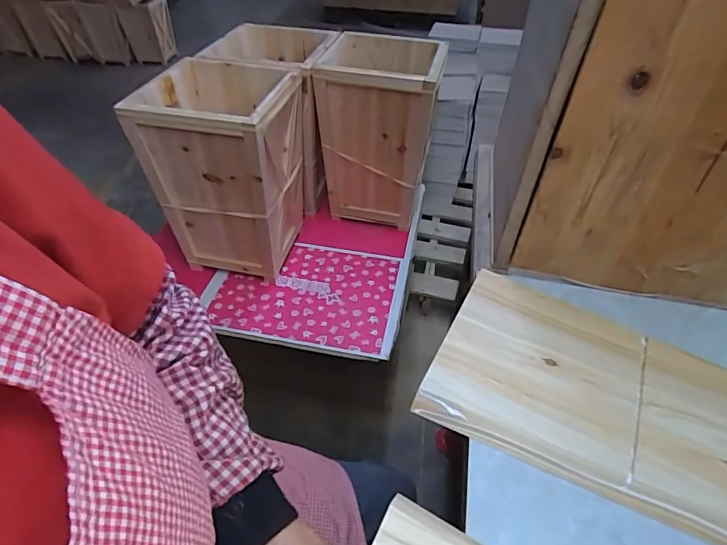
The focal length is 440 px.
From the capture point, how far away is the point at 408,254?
103.2 cm

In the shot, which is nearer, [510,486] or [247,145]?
[510,486]

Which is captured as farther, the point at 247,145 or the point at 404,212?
the point at 404,212

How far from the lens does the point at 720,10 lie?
367mm

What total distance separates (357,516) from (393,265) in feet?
1.833

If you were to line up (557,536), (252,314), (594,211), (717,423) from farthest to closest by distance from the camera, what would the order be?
(252,314), (594,211), (717,423), (557,536)

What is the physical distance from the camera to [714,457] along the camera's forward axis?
0.406 metres

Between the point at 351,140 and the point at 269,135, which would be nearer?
the point at 269,135

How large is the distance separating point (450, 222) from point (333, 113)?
33.63 inches

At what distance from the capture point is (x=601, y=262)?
0.568 meters

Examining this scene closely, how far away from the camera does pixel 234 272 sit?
38.29 inches

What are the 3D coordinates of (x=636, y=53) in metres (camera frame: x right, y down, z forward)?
(0.252, -0.202, 0.404)

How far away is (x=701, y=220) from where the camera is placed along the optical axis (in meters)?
0.498

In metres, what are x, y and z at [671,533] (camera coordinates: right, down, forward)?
(0.264, 0.223, 0.375)

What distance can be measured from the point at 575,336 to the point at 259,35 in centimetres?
99.9

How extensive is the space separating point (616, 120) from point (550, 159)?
7.2 cm

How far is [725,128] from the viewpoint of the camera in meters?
0.427

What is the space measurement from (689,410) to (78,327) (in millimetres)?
525

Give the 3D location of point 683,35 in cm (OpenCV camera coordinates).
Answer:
(28.2, -20.8, 38.5)

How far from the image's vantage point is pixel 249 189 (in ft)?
2.570

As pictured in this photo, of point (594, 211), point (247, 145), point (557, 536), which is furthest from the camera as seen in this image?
point (247, 145)

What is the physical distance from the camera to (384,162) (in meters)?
0.978

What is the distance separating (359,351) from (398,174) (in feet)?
1.347
